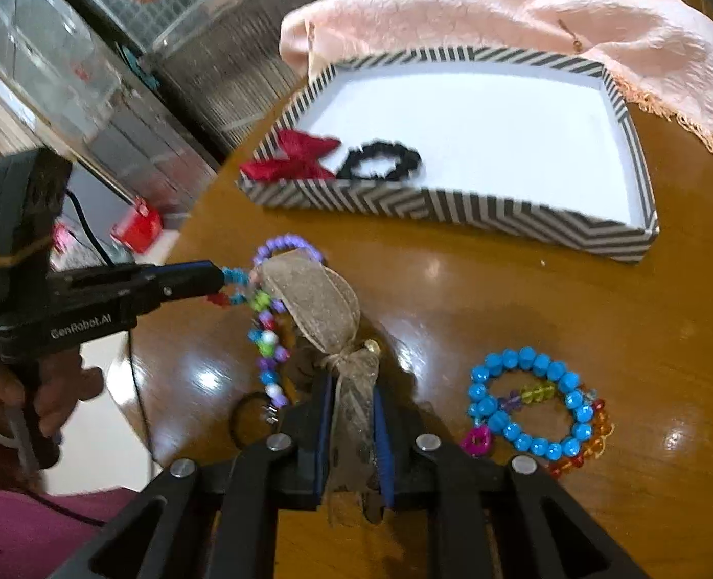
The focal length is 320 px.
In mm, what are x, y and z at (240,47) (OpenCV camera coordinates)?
(-351, -760, 711)

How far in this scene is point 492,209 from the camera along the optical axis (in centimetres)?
16.7

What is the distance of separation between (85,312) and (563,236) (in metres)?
0.252

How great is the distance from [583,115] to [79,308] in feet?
1.260

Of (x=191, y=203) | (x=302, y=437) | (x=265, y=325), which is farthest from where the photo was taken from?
(x=191, y=203)

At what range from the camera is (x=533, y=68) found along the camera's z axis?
9.07 inches

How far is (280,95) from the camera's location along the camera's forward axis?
34.84 inches

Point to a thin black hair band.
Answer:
(249, 417)

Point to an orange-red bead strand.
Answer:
(591, 442)

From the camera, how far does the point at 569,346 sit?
14.1 cm

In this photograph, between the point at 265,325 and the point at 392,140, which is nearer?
the point at 265,325

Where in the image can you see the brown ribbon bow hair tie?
(318,304)

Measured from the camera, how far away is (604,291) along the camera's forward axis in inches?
5.67

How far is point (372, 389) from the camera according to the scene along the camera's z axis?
0.369 ft

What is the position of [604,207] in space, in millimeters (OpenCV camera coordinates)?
(173, -59, 162)

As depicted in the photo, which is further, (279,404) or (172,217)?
(172,217)

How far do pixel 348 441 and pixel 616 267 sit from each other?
0.185 metres

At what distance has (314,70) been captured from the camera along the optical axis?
34.8 centimetres

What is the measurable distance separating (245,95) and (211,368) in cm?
106.9

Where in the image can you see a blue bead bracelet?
(530,401)

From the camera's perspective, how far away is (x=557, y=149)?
195mm
